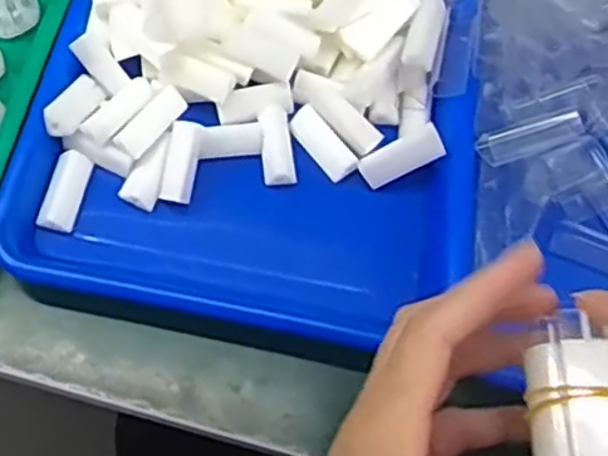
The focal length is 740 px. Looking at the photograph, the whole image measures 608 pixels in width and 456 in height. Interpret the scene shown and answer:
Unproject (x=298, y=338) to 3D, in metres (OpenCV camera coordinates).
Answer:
(-0.005, 0.057, 0.409)

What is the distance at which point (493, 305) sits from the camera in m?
0.281

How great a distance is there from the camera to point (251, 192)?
1.414 ft

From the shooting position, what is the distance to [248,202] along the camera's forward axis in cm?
42.9

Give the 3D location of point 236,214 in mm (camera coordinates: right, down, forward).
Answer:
(-39, -8, 427)

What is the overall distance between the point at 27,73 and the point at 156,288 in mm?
154

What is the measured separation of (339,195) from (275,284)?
2.49 inches

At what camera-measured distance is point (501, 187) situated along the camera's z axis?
433mm

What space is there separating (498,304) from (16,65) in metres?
0.318

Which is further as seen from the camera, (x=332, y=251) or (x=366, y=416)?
(x=332, y=251)

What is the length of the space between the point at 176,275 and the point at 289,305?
64mm

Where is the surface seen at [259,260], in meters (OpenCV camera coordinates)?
(-0.026, 0.018, 0.422)

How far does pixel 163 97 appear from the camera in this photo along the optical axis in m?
0.418

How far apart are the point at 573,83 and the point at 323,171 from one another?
0.155 metres

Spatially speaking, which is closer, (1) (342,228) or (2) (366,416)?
(2) (366,416)

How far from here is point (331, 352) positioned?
407 mm

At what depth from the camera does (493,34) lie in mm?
445

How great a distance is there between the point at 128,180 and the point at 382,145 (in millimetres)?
149

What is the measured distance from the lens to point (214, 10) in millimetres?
433

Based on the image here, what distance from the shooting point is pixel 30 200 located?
1.322 feet
